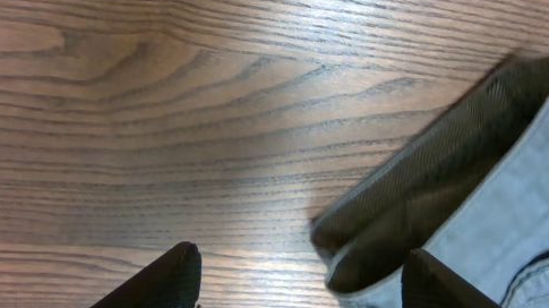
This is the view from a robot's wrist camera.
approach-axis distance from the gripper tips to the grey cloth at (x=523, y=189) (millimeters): 116
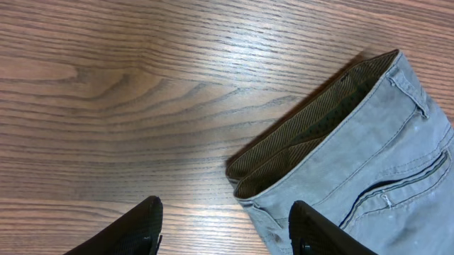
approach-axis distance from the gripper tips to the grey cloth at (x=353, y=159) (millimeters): 116
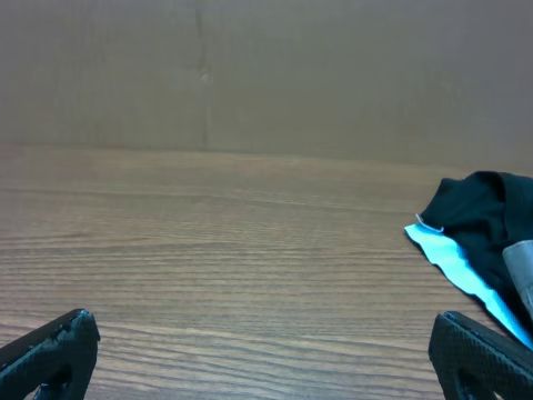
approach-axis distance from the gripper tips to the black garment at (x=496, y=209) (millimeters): 276
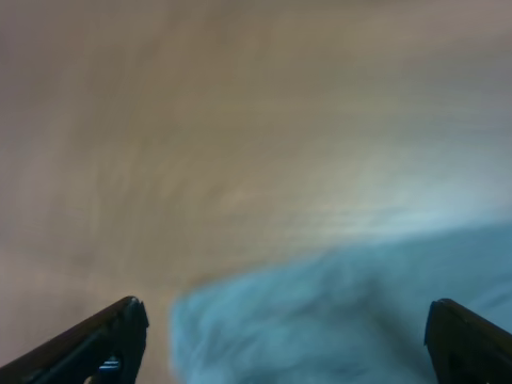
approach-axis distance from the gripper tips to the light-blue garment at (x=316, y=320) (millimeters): 163
